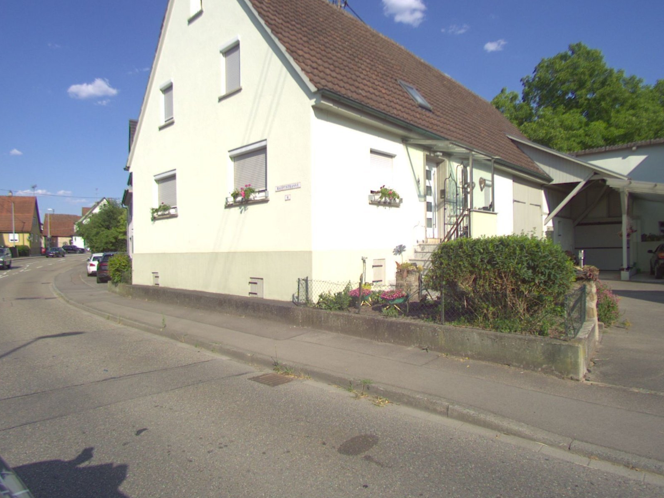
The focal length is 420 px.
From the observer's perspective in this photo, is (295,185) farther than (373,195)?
No

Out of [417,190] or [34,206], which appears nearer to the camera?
[417,190]

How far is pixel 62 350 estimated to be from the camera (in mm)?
8611

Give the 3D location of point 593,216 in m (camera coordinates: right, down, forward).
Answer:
(13.25, -1.63, 21.65)

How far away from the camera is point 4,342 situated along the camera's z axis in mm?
9524

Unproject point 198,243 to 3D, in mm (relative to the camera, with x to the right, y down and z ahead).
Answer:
(-3517, -144, 10870)

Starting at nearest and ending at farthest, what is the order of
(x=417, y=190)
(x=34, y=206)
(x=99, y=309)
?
(x=417, y=190) → (x=99, y=309) → (x=34, y=206)

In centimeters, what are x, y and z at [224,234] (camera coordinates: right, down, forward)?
(-262, -34, 1004)

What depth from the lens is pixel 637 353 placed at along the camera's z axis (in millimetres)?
6675

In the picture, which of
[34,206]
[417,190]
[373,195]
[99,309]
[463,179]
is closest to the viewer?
[373,195]

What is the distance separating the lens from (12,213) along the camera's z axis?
64.2 m

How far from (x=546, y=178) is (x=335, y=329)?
15263mm

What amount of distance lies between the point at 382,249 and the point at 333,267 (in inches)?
71.4

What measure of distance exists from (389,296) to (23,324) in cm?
1123

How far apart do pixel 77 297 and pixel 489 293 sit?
2135 cm

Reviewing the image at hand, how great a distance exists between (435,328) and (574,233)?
19.0 meters

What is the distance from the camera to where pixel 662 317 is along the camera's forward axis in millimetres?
10105

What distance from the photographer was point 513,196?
52.3ft

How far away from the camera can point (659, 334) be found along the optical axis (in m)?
8.28

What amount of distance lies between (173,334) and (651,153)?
22.5 metres

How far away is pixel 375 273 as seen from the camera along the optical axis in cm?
941

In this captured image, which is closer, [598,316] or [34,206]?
[598,316]

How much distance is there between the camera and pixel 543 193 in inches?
736
